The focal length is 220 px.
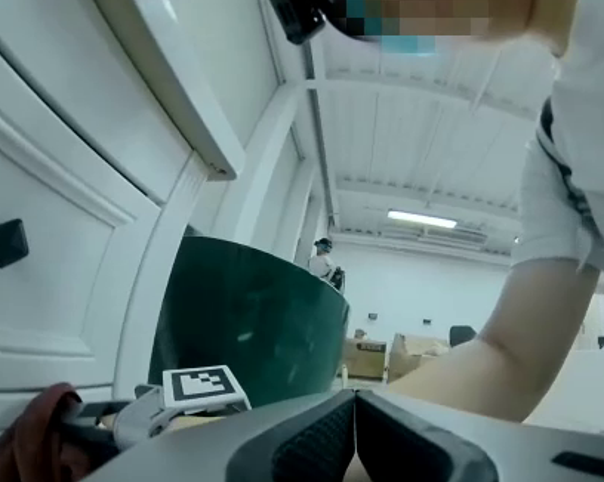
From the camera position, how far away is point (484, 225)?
3165 mm

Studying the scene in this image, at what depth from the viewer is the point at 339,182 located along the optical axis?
3.48m

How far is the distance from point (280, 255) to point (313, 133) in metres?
1.40

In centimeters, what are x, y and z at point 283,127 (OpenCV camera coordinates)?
(-17.0, -92.0, 179.7)

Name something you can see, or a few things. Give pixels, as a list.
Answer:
- cloth [19, 462]

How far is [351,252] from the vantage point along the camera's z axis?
14.304 feet

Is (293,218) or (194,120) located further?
(293,218)

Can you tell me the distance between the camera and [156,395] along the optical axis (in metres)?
0.15

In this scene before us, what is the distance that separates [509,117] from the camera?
4.877ft

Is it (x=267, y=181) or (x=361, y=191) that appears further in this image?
(x=361, y=191)

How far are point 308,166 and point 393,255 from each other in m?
2.51

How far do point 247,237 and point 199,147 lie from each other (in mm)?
1190

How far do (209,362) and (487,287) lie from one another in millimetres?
5035

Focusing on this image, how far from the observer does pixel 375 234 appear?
14.260ft

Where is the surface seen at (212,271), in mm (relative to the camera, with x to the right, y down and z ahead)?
(-189, 59, 464)

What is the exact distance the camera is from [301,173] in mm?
2755

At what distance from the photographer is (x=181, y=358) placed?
44.5 cm

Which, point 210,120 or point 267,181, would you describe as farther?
point 267,181
